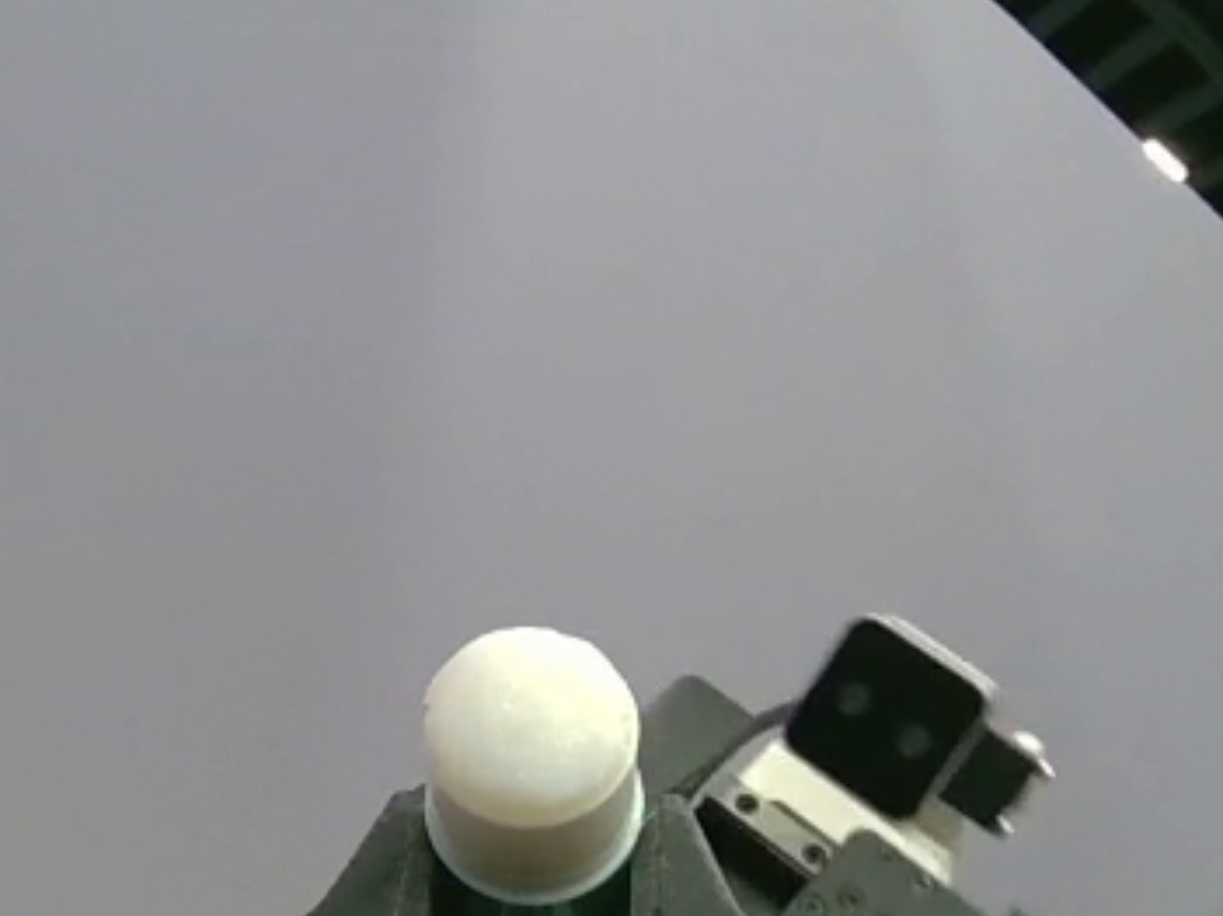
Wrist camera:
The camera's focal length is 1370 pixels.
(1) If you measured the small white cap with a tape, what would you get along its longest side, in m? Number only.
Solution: 0.025
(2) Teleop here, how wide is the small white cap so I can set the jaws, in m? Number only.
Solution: 0.017
